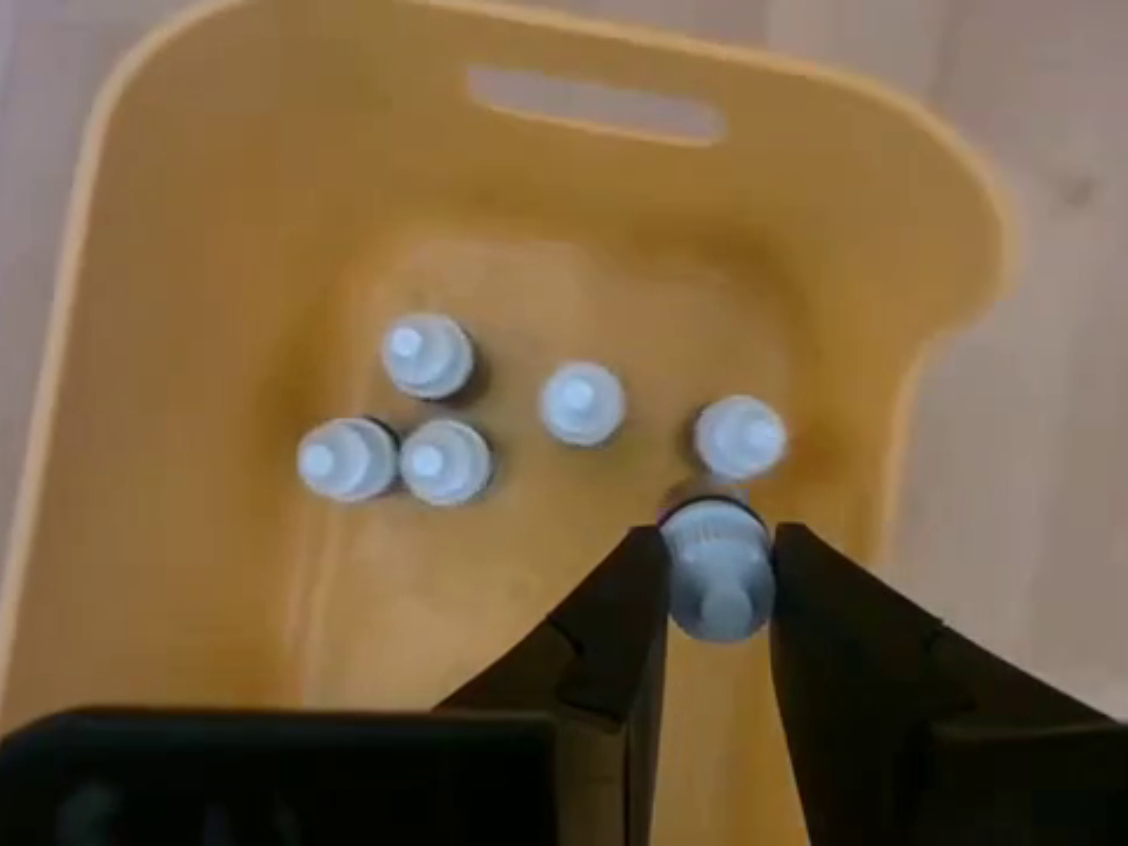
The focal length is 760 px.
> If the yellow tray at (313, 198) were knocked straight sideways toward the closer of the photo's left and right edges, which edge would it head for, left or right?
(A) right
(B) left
(B) left
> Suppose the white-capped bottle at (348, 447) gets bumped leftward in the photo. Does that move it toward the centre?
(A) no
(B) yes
(A) no
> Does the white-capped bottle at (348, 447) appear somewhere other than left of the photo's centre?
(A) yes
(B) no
(B) no
